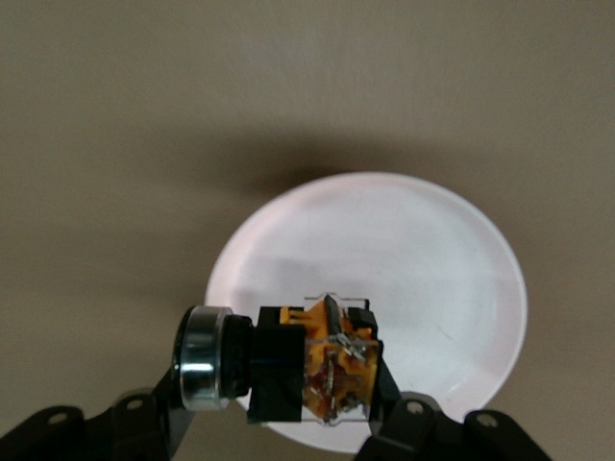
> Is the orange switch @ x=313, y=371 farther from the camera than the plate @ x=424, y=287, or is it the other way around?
the plate
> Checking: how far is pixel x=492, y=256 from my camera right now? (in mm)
about 213 mm
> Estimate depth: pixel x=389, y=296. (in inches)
about 9.2 in
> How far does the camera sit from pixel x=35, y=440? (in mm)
about 96 mm
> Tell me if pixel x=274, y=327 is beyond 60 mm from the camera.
yes
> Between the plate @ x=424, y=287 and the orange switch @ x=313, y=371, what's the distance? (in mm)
about 131 mm
